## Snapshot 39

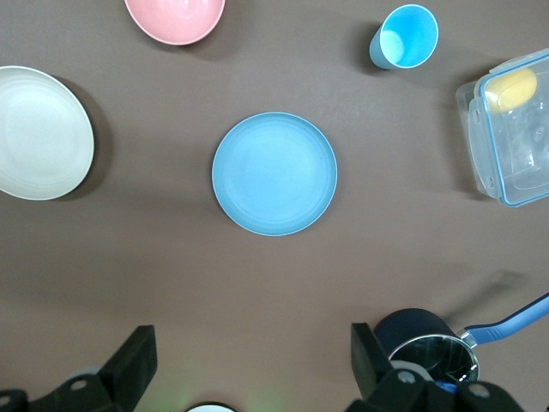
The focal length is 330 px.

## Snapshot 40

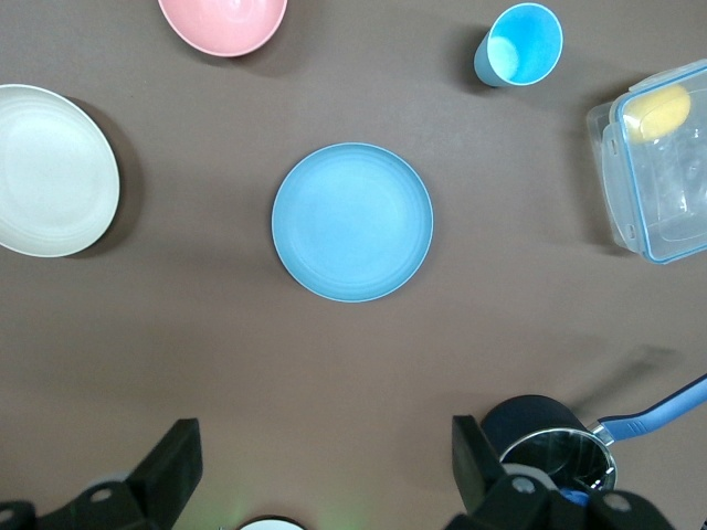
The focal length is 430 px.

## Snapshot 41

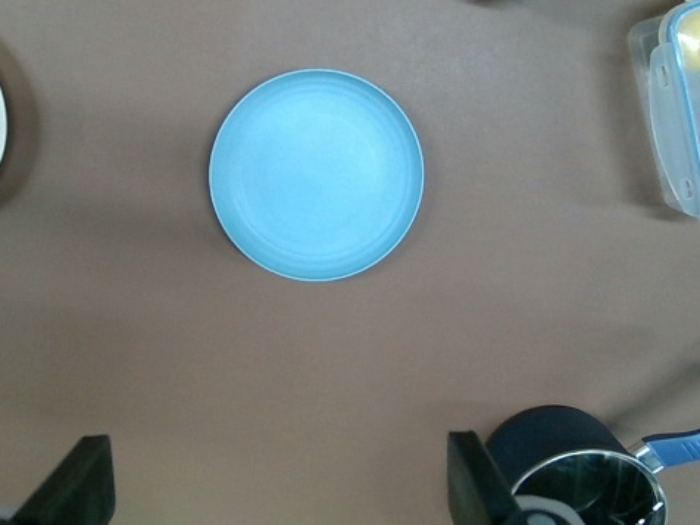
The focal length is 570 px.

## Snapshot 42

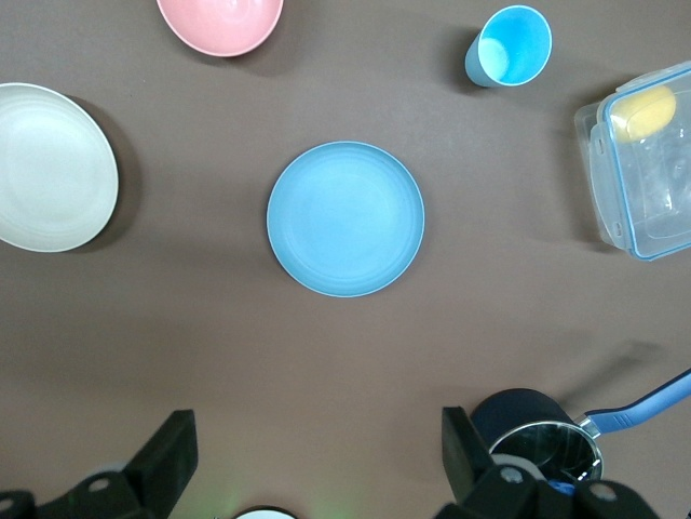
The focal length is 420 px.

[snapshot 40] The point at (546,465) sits 60.7 cm from the camera.
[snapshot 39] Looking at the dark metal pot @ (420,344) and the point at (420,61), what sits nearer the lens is the point at (420,61).
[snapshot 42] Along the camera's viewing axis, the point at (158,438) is 12.6 cm out.
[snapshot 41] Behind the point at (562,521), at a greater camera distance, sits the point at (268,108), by 41.2 cm.
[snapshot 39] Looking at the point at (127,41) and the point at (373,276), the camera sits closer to the point at (127,41).
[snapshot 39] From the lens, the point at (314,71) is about 51.7 cm away.
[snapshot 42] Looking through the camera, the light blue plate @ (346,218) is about 55.0 cm away.
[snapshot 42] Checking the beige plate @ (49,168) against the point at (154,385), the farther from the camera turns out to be the point at (154,385).
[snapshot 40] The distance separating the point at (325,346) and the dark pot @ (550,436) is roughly 33.7 cm.
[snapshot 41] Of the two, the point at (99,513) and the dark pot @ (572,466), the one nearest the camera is the point at (99,513).
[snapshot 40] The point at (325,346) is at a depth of 59.3 cm.
